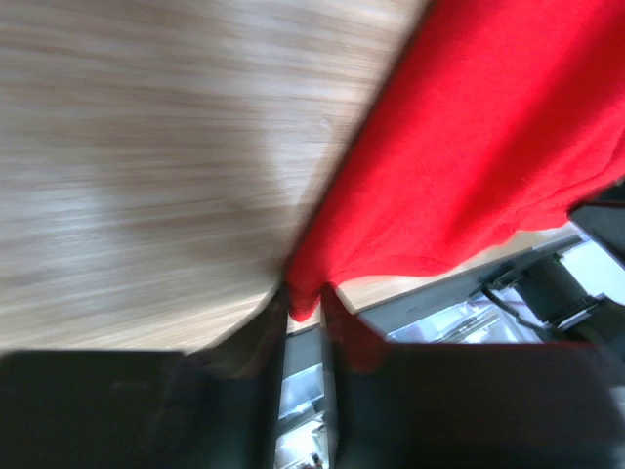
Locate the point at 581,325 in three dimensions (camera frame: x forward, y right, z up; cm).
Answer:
(40.3, 28.5, -9.5)

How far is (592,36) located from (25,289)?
0.147m

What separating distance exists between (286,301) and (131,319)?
4.8 centimetres

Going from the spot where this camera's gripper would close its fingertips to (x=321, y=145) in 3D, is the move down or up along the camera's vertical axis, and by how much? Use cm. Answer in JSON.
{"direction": "up", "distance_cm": 3.9}

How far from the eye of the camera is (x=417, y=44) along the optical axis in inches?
2.91

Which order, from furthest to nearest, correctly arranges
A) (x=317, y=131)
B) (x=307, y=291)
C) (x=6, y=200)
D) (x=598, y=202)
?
1. (x=598, y=202)
2. (x=307, y=291)
3. (x=317, y=131)
4. (x=6, y=200)

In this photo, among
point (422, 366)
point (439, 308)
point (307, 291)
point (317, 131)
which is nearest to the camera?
point (422, 366)

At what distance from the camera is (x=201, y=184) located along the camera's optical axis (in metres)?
0.079

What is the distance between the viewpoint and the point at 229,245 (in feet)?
0.350

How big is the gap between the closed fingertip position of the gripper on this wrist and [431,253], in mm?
76

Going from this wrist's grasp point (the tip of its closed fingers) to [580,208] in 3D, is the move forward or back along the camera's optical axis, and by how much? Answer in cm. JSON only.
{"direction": "forward", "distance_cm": 7.8}

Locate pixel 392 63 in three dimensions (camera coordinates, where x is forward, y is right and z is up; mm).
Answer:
(75, 16, 34)

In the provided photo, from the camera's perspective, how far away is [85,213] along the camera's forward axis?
7.1 centimetres

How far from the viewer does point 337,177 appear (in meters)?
0.102

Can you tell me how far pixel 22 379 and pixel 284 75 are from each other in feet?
0.184

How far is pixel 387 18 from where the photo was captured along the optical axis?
0.066 m

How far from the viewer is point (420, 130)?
95 millimetres

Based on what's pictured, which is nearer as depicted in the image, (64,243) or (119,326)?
(64,243)

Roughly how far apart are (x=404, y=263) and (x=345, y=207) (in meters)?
0.088

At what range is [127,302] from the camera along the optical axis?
10.6cm

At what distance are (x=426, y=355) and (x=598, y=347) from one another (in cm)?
46.4

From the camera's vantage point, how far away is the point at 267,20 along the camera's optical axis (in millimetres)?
56

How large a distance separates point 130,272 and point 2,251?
2.8 cm

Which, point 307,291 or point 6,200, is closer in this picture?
point 6,200

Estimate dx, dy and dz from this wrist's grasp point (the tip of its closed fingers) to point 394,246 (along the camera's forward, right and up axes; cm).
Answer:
(1.2, 3.7, 1.4)

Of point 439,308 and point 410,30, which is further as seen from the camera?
point 439,308

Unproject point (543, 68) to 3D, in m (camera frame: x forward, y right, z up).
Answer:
(0.101, 0.061, 0.044)
